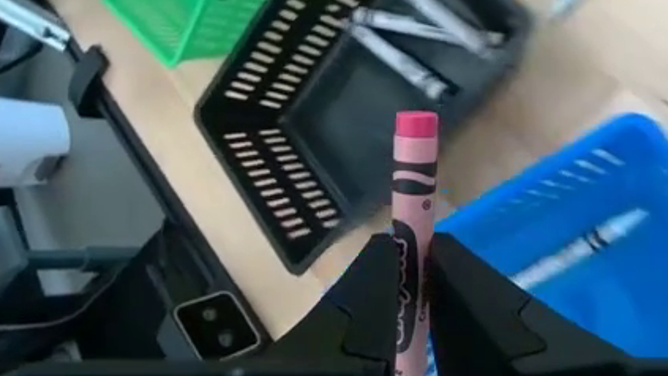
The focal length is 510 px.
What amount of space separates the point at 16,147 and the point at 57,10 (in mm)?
1512

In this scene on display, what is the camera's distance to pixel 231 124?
288 millimetres

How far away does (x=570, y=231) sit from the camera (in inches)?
8.30

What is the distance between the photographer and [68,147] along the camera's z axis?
1.872 meters

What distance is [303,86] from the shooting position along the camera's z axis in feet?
0.976

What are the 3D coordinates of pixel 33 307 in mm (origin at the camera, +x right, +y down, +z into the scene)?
(-380, 151, 686)

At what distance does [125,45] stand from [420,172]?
1.254 ft

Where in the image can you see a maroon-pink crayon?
(412, 193)

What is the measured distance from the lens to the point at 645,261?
7.69 inches

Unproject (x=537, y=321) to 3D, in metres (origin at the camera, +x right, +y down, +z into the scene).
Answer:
(0.027, 0.018, 0.067)

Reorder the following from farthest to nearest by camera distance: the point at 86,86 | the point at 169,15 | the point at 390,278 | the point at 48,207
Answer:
the point at 48,207
the point at 86,86
the point at 169,15
the point at 390,278

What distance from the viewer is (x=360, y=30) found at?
259mm

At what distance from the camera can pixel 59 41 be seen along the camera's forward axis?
1.518 ft

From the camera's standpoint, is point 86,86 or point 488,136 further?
point 86,86

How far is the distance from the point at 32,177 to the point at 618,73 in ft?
6.812

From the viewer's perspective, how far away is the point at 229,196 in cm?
34.4

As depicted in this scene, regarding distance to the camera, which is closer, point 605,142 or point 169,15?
point 605,142

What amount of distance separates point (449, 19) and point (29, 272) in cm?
63.7
